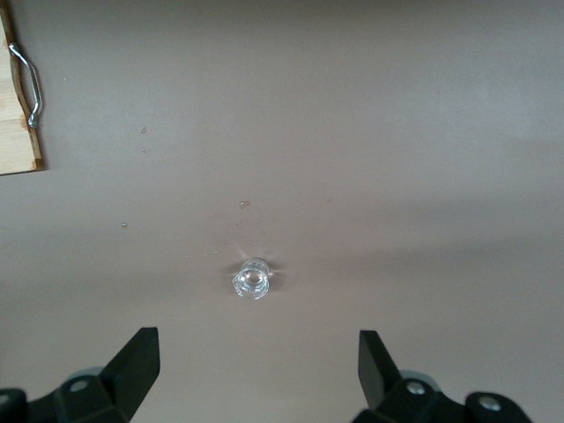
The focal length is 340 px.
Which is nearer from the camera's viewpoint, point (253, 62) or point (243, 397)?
point (253, 62)

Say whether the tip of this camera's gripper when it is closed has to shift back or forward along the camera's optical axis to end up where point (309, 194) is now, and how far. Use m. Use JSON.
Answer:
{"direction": "forward", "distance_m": 0.358}

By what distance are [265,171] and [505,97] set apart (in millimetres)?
370

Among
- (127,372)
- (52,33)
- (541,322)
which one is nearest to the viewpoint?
(127,372)

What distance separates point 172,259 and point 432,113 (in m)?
0.456

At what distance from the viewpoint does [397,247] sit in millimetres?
536

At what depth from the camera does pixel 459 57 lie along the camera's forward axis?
0.489 metres

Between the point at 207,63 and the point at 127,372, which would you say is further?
the point at 207,63

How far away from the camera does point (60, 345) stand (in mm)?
567

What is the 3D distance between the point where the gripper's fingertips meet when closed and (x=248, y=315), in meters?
0.409

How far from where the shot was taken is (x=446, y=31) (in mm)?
483

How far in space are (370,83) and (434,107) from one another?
0.101 m

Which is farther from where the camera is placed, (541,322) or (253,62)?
(541,322)

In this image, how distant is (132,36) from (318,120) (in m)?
0.293

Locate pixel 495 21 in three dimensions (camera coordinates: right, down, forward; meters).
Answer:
(0.301, -0.272, 0.481)

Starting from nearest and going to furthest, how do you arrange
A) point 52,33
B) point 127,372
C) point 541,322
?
1. point 127,372
2. point 52,33
3. point 541,322

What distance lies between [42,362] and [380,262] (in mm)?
589

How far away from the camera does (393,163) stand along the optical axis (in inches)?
20.23

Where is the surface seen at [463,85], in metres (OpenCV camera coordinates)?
(0.261, -0.187, 0.495)

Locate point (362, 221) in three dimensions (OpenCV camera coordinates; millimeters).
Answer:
(121, 13, 529)

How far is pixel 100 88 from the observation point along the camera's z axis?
49.7 centimetres

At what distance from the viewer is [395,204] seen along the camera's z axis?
20.65 inches

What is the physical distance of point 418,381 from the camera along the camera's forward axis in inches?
4.27

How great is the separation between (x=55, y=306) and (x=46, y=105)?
1.045 ft

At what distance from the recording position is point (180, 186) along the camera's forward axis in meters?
0.521

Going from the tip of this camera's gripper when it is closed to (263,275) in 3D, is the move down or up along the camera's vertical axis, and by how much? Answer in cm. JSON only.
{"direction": "down", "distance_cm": 3.7}

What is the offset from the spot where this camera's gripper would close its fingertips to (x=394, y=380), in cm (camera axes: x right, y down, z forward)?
(4.8, -0.4, -5.0)
